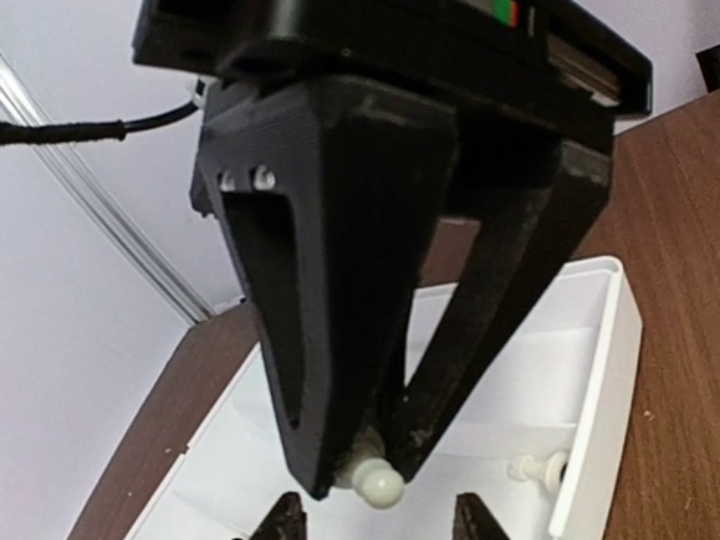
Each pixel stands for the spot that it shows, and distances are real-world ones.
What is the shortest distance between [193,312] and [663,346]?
625mm

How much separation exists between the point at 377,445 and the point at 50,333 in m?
0.56

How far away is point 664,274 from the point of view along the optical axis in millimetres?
234

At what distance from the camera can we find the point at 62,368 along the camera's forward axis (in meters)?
0.51

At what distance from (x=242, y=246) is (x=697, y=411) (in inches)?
7.46

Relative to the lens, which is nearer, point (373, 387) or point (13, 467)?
point (373, 387)

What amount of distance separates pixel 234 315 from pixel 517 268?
0.54 m

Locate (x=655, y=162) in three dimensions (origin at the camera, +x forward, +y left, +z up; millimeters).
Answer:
(307, -212, 77)

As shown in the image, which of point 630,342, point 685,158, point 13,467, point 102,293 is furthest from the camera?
point 102,293

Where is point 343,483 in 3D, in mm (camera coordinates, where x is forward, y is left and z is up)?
(90, 3, -41)

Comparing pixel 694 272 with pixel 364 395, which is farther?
pixel 694 272

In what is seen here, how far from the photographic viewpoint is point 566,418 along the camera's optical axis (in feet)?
0.68

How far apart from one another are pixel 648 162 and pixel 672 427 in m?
0.22

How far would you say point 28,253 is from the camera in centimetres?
52.5

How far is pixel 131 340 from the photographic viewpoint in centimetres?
60.9

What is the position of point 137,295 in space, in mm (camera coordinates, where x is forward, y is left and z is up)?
(642, 308, -36)

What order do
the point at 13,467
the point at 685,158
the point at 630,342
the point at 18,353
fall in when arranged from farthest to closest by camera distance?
the point at 18,353 → the point at 13,467 → the point at 685,158 → the point at 630,342

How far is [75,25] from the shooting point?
1.567ft

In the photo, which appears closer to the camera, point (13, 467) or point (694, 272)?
point (694, 272)

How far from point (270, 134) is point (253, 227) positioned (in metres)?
0.04

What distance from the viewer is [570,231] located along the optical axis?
0.08 m

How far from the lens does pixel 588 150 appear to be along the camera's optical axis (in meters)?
0.08

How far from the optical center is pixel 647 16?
1.163ft
